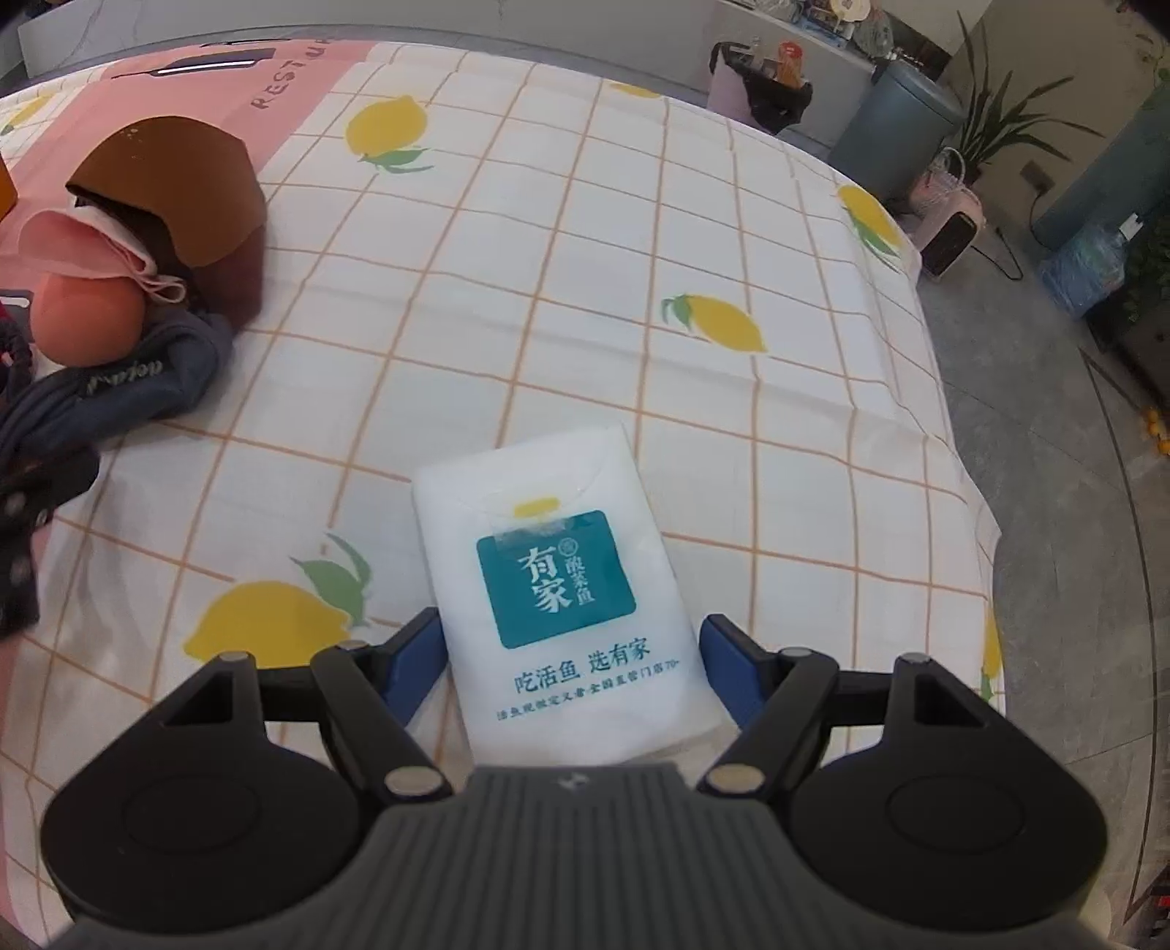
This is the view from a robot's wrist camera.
toward the lemon-print cloth near x=505, y=252, the camera-relative depth direction for the teal label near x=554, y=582: farther
Pushing the white tissue pack to the lemon-print cloth near x=505, y=252 moves it, in depth from the camera, farther
The lemon-print cloth near x=505, y=252 is the target; the vertical direction the white tissue pack needs to travel in the image is up.
Vertical direction of the teal label from the lemon-print cloth near x=505, y=252 in the frame: down
